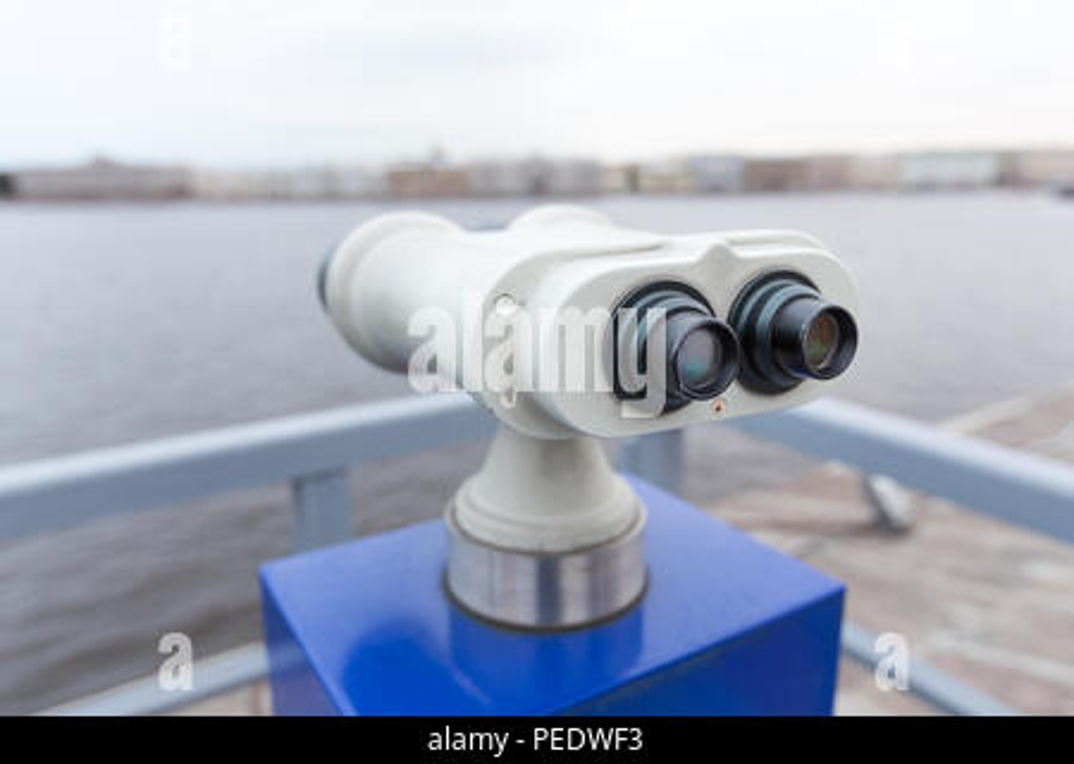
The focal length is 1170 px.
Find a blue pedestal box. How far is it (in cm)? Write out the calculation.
Pixel: (612, 667)
Edges: (268, 633), (836, 629)
Apparent span = sqrt((836 - 268)^2 + (633 - 629)^2) = 568 px
Real span ≈ 46.0 cm
Depth = focal length * real span / apparent span = 1170 * 46.0 / 568 = 94.8 cm
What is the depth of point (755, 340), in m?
0.755
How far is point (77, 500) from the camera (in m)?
1.089
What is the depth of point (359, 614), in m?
0.968
